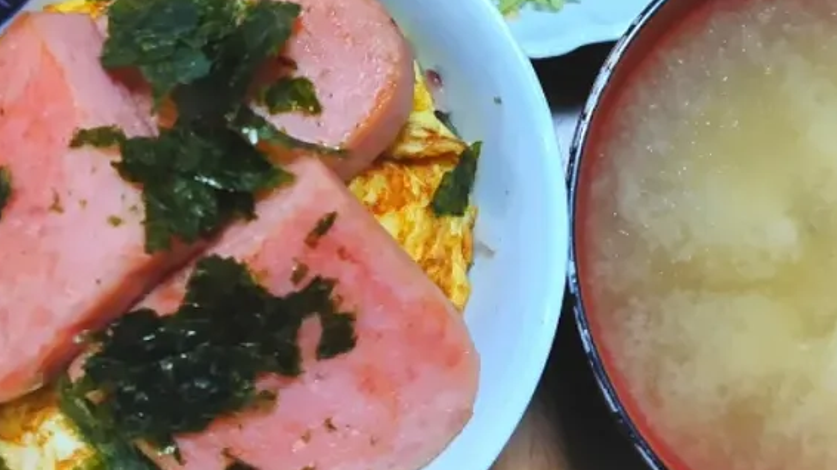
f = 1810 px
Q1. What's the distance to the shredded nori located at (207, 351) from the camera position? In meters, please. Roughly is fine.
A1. ~0.31 meters

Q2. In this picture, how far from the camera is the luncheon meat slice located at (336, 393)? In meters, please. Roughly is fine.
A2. ~0.32 meters

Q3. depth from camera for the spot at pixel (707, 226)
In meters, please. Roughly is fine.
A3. ~0.34 meters

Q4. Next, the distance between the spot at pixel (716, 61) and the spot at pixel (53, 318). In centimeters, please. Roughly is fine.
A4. ~13 centimeters

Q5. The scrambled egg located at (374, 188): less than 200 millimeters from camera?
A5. no

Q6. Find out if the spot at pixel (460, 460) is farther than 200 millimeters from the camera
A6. yes

